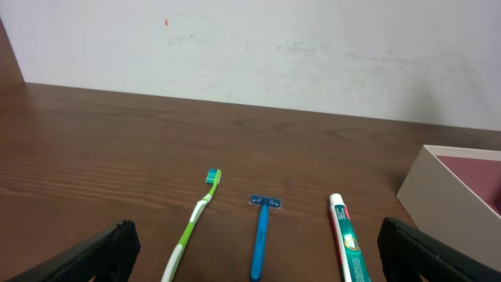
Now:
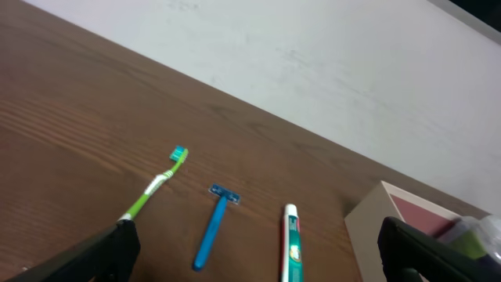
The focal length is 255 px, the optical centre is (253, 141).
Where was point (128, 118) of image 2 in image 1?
[161, 157]
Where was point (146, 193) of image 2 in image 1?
[191, 221]
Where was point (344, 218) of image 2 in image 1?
[396, 194]
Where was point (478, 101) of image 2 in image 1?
out of view
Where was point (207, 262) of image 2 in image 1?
[262, 272]
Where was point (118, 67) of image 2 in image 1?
[142, 114]
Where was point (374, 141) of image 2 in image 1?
[410, 103]
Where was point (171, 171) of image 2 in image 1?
[209, 195]
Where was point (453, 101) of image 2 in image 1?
[489, 31]
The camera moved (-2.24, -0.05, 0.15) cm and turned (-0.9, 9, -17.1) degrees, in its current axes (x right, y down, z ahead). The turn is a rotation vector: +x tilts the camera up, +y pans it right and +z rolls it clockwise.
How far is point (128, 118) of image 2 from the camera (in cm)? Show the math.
Same point in image 1: (161, 157)
Lens distortion: small
Without the rotation = (161, 157) rotated by (0.9, -9, 17.1) degrees = (113, 118)
Disparity in x = 113 - 128 = -15 px
Pixels from centre = 113 - 253 = -140 px
Depth = (focal length · move right - pixels from centre · move ahead) / disparity = (255 · (-2.24) - (-140) · 0.15) / (-15) = (-571.2 - (-21)) / (-15) = -550.2 / (-15) = 36.7 cm
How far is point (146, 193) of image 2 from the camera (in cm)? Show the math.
Same point in image 1: (191, 221)
Lens distortion: small
Without the rotation = (191, 221) rotated by (0.9, -9, 17.1) degrees = (126, 192)
Disparity in x = 126 - 146 = -20 px
Pixels from centre = 126 - 253 = -127 px
Depth = (focal length · move right - pixels from centre · move ahead) / disparity = (255 · (-2.24) - (-127) · 0.15) / (-20) = (-571.2 - (-19.05)) / (-20) = -552.15 / (-20) = 27.6 cm
